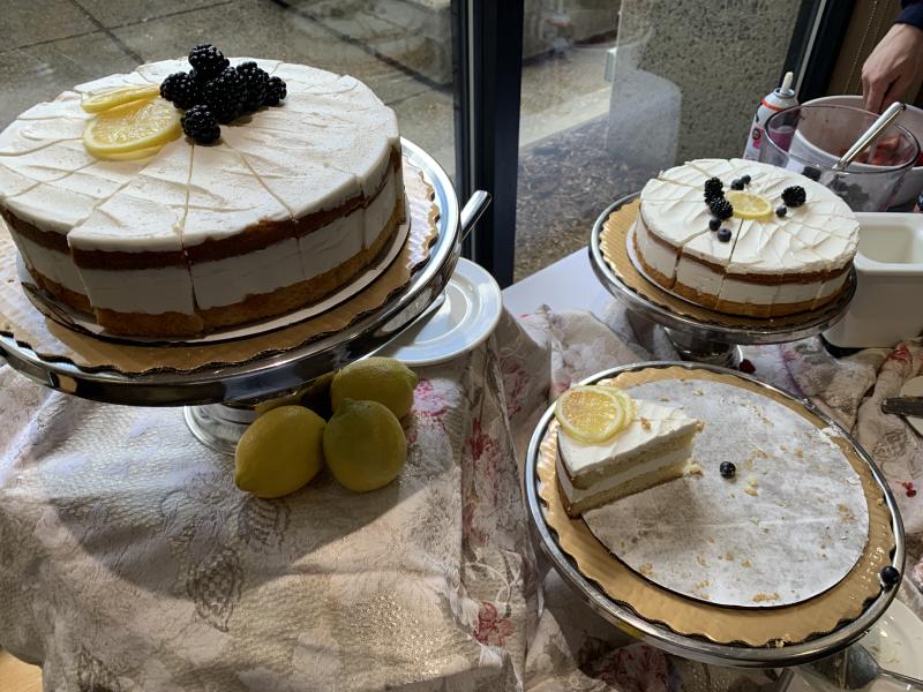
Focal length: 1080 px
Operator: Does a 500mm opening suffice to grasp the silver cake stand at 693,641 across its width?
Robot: yes
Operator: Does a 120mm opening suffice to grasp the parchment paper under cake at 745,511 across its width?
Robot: no
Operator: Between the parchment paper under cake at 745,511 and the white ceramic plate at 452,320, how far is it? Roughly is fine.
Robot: 302mm
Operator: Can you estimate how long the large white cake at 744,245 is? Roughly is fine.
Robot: 209mm
